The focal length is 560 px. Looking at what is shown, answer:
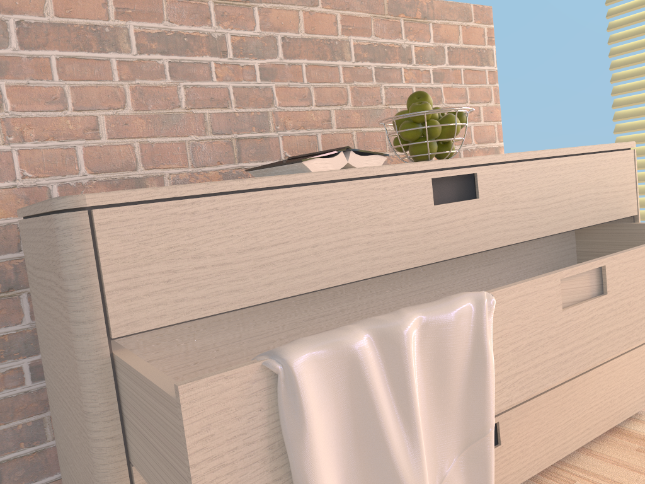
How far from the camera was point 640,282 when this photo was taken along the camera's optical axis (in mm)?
825

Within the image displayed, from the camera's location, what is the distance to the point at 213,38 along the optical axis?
115 centimetres

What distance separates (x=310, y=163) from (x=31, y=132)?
50cm

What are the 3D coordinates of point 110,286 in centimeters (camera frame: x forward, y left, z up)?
(61, 23, -5)

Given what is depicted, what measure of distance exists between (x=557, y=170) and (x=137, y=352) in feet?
2.65

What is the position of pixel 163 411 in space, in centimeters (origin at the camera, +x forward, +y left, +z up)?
(48, 14, -15)

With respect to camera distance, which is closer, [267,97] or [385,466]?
[385,466]

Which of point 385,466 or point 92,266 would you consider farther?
point 92,266

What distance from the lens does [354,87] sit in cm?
136

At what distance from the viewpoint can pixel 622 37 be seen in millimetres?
2781

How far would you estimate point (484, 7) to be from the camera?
1609 millimetres

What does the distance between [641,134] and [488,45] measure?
1.62 metres

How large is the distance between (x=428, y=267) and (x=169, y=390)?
0.69m

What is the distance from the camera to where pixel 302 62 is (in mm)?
1273

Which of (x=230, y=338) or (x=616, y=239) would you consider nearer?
(x=230, y=338)

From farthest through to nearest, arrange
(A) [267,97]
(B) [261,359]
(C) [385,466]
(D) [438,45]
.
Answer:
1. (D) [438,45]
2. (A) [267,97]
3. (C) [385,466]
4. (B) [261,359]

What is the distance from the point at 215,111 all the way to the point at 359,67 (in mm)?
405

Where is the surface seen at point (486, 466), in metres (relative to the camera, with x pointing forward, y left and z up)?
(0.62, -0.18, -0.25)

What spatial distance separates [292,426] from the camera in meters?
0.48

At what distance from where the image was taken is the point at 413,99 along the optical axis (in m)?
1.17

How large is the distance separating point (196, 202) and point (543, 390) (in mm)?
751

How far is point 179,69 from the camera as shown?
111cm

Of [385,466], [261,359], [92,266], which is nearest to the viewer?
[261,359]
